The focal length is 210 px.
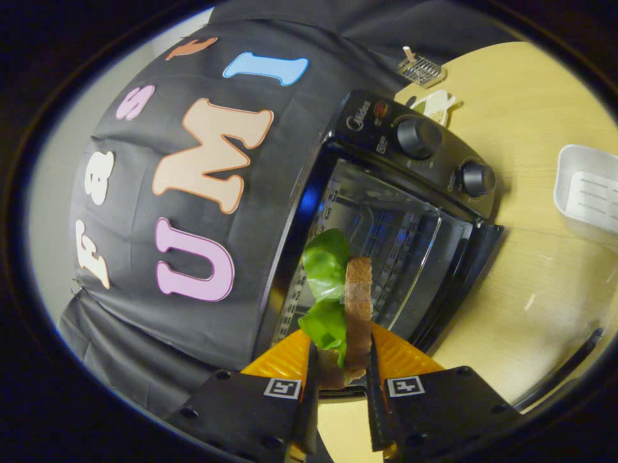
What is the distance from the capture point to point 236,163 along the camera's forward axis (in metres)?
0.557

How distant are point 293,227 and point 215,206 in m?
0.532

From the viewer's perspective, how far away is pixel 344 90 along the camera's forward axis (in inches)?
21.08

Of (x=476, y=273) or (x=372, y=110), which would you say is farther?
(x=476, y=273)

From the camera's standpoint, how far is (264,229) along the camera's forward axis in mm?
614

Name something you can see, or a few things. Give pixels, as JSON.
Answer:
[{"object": "sandwich", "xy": [356, 302]}, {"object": "black toaster oven", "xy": [377, 212]}, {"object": "light wooden table", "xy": [538, 283]}, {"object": "small wire rack", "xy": [421, 69]}, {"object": "white plastic tray", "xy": [606, 199]}]

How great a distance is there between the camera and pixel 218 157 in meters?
0.542

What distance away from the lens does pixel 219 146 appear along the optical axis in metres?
0.536

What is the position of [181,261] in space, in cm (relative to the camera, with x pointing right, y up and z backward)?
(-42.7, -10.5, -60.4)

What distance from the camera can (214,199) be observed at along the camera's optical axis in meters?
0.571

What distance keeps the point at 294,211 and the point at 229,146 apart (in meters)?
0.550

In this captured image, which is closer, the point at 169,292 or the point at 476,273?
the point at 476,273

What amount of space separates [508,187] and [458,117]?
0.726ft

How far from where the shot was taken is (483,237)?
14.9 centimetres

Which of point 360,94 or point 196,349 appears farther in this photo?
point 196,349

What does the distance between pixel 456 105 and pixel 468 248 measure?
1.160 feet

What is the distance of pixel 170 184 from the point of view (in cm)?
53.4

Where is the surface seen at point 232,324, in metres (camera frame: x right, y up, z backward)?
(-0.291, -0.375, -0.662)
